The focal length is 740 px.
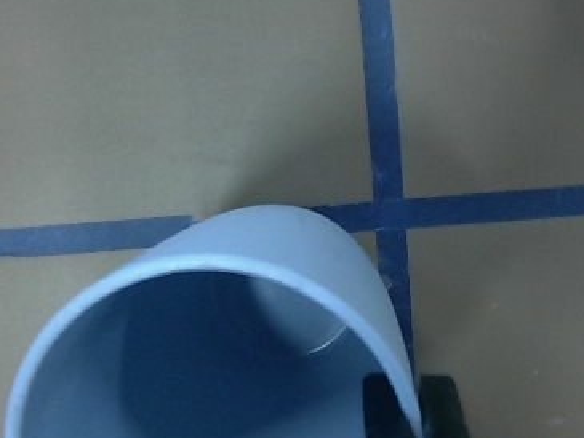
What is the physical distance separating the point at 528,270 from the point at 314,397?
84 mm

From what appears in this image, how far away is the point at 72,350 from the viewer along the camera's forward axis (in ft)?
0.564

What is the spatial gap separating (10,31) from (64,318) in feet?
0.454

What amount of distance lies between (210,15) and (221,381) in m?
0.116

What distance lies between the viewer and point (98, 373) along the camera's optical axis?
0.613 feet

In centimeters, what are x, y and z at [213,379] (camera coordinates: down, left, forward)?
(4.8, 2.3, 23.1)

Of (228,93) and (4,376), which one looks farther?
(4,376)

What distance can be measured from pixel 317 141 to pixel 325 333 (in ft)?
0.209

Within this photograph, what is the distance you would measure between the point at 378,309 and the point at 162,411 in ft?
0.236

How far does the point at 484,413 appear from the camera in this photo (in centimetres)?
26.1

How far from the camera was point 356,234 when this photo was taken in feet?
0.826

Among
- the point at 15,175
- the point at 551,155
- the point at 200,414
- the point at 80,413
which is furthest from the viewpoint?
the point at 15,175

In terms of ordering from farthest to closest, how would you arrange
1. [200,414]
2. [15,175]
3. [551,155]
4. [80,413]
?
[15,175]
[551,155]
[200,414]
[80,413]

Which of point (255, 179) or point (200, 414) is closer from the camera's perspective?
point (200, 414)

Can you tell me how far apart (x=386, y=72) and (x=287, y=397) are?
0.108m

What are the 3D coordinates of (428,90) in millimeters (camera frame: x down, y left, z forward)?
(-42, -45, 239)

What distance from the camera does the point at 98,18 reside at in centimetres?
24.5

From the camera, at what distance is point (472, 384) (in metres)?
0.260

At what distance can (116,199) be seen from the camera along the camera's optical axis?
258 mm

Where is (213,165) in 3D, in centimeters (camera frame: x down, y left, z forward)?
(-1.8, 2.6, 25.2)

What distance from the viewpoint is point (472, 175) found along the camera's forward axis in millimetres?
244

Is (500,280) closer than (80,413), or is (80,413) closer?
(80,413)

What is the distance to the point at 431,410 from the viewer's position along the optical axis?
0.469ft
